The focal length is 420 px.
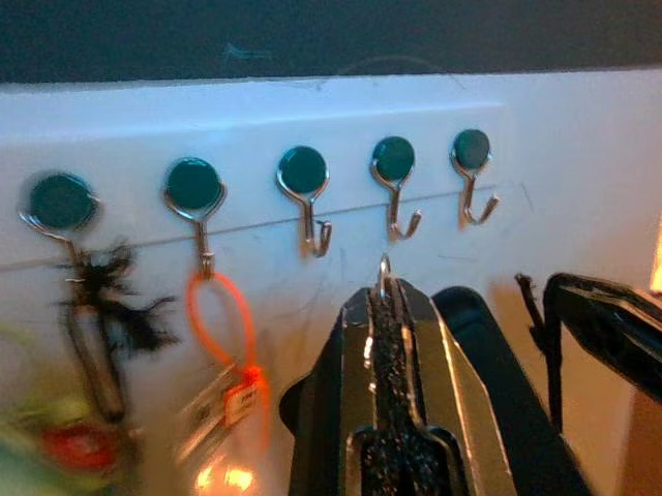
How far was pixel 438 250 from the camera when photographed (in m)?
0.205

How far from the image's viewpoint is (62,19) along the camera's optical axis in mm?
128

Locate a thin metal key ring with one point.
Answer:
[384, 271]

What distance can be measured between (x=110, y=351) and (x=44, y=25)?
4.20 inches

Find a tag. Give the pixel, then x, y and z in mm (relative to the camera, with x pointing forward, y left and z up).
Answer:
(222,320), at (165, 44, -29)

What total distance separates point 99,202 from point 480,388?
0.127 metres

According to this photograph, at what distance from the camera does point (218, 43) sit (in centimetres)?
14.7

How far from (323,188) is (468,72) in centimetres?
8.8

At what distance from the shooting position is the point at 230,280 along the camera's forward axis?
0.163 m

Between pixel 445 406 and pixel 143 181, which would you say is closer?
pixel 445 406

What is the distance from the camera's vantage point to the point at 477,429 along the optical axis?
0.216ft

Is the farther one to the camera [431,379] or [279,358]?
[279,358]

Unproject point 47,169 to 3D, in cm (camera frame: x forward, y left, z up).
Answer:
(13.0, 8.9, 2.4)

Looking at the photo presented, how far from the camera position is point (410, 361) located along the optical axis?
7.7cm

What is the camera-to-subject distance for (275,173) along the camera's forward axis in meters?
0.162

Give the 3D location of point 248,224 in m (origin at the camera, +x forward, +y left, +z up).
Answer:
(0.162, 0.033, 0.009)

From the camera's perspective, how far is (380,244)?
7.47 inches

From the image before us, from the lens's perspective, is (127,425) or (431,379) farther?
(127,425)

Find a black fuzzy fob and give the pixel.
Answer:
(103, 299)
